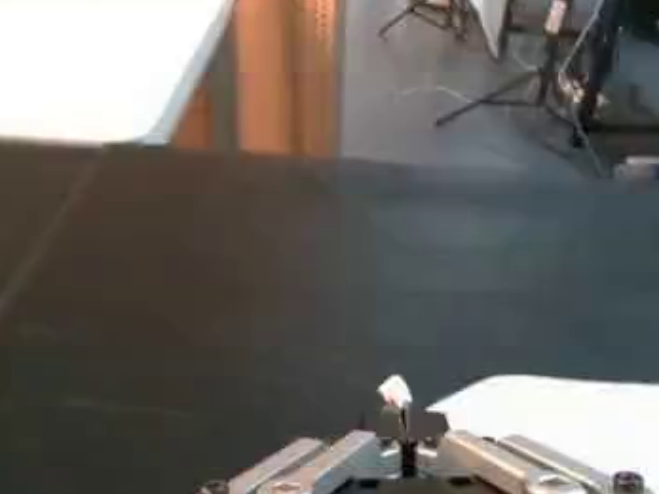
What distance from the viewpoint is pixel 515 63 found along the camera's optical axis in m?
2.95

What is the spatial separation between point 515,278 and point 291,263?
120 mm

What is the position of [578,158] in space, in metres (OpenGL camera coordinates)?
(0.887, 0.314, -2.184)

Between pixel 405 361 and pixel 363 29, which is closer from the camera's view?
pixel 405 361

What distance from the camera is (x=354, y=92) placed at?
8.565ft

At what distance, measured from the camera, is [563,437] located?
0.803 feet

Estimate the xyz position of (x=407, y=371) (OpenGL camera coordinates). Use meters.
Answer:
(0.035, -0.055, -0.275)

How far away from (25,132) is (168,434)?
0.28 m

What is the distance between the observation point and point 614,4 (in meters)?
1.94

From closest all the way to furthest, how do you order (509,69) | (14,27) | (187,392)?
(187,392), (14,27), (509,69)

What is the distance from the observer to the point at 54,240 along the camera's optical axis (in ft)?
1.10

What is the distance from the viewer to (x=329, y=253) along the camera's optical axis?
0.34m

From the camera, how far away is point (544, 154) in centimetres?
219.4

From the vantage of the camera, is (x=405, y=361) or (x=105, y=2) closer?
(x=405, y=361)

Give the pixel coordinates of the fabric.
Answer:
(394,390)

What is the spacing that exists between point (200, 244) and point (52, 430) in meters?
0.13

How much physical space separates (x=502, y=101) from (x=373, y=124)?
55.3 cm

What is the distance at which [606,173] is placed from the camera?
6.843 feet
